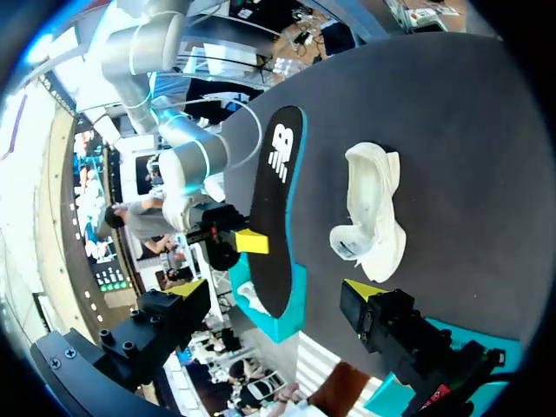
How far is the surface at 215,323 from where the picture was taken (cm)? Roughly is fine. ~394 cm
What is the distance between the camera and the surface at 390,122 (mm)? ~300 mm
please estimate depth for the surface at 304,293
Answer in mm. ~605 mm
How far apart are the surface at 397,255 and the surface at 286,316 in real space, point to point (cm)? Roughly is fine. ~43 cm
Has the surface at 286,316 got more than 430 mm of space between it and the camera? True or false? True
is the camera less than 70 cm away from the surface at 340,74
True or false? True
